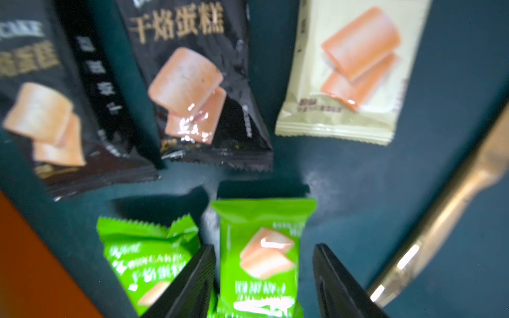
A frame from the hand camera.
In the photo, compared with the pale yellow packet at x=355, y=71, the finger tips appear lower.
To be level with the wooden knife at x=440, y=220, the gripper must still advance 16 mm.
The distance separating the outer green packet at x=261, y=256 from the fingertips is 3 mm.
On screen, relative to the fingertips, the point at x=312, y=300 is lower.
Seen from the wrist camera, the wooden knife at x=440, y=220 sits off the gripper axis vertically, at 11 mm up.
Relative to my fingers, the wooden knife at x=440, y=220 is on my right.
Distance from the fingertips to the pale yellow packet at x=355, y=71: 92 mm.
